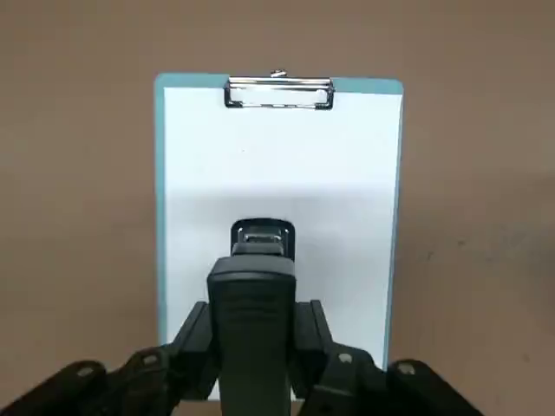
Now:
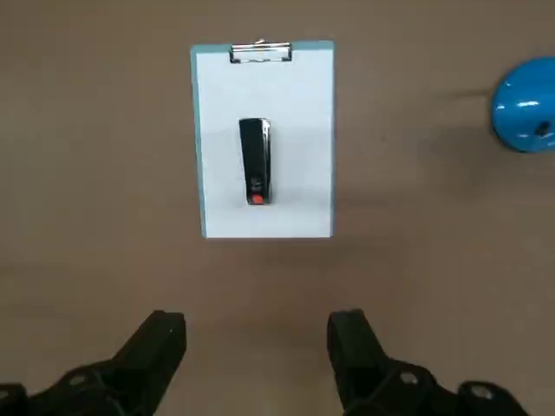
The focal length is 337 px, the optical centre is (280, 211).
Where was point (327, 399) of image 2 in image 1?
out of view
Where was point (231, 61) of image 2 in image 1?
[227, 103]
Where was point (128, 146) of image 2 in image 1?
[35, 238]
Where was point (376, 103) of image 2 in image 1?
[468, 184]
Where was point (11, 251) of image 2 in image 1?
out of view
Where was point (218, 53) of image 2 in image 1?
[203, 88]
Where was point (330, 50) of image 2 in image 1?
[398, 95]
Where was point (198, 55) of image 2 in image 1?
[167, 89]
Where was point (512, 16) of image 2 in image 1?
out of view
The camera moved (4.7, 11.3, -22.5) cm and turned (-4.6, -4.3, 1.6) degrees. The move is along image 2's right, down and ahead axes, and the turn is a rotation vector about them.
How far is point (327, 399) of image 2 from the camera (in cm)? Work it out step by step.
In image 1: out of view, so can't triangulate
Depth ≈ 62.5 cm
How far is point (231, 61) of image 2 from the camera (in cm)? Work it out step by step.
In image 1: (227, 103)
Lens distortion: small
Without the rotation = (227, 103) rotated by (4.6, 4.3, -1.6) degrees = (248, 75)
Shift in x = 248 - 231 = 17 px
Pixels from centre = 248 - 280 = -32 px
Depth = (focal length * move right - pixels from centre * move ahead) / shift = (337 * 4.7 - (-32) * (-22.5)) / 17 = (1583.9 - 720) / 17 = 863.9 / 17 = 50.8 cm
